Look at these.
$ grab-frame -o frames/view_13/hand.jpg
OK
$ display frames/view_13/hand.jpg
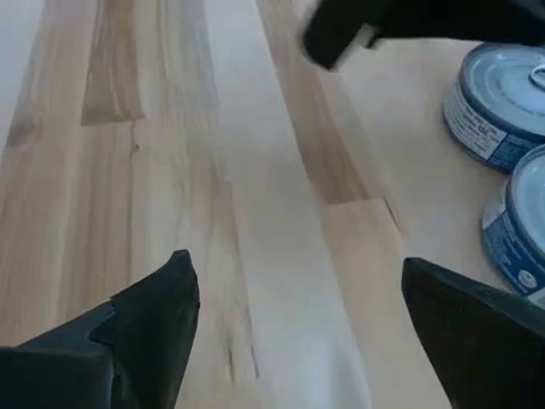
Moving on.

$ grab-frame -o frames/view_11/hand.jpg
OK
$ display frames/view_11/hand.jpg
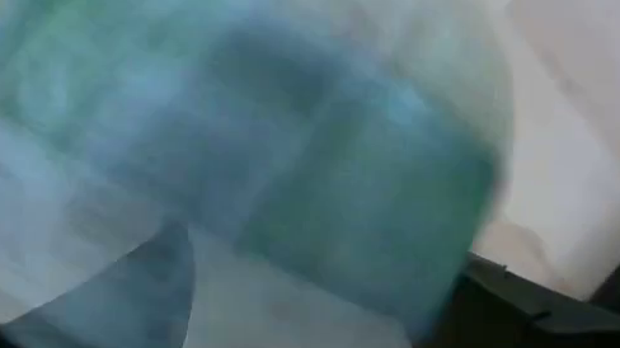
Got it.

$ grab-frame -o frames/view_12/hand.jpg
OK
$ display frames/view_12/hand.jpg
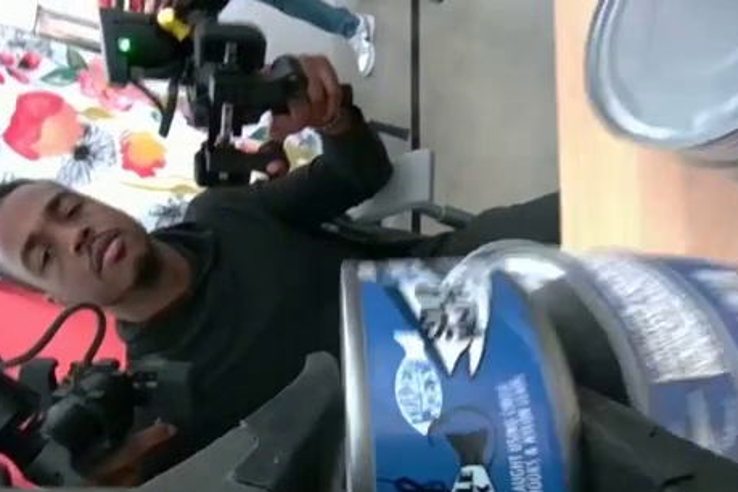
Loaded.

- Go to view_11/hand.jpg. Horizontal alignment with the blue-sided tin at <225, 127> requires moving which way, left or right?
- Left.
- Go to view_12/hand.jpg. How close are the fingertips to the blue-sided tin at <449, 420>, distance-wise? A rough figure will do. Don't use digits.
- Four centimetres.
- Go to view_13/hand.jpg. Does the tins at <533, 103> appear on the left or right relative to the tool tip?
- Right.
